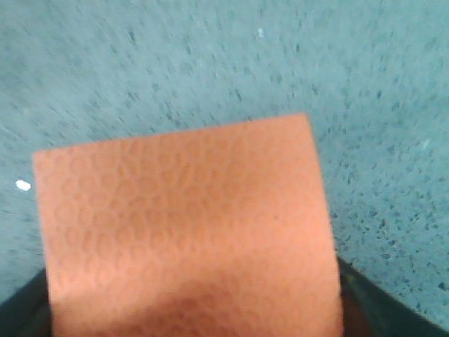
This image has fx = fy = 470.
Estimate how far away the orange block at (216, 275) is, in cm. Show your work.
Physical size ≈ 5.6 cm
Edges: (50, 291), (335, 264)
Apparent size = sqrt((335 - 50)^2 + (291 - 264)^2) = 286 px
Distance = focal length * physical size / apparent size = 470 * 5.6 / 286 = 9.2 cm
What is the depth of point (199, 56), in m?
0.234
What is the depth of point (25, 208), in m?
0.211
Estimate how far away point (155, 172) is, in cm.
9.4
